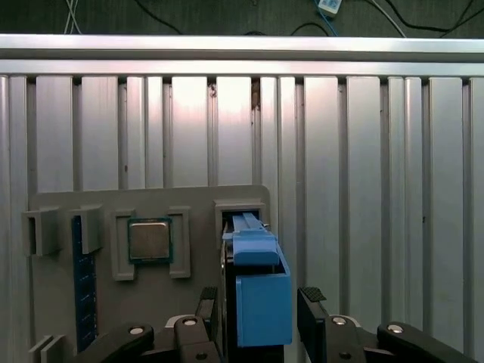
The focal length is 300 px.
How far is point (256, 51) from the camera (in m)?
0.272
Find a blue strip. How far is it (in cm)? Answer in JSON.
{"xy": [84, 287], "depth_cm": 24.2}
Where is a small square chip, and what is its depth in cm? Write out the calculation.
Location: (148, 240)
Edges: (149, 218), (151, 261)
Size in pixels = √((151 − 149)² + (261 − 218)²) = 43 px
True size ≈ 3.6 cm
Distance from the camera = focal length × true size ÷ size in pixels = 300 × 3.6 ÷ 43 = 25.1 cm
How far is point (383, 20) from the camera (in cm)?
113.5
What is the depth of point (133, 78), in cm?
26.7
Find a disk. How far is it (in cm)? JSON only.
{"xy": [257, 292], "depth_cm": 11.1}
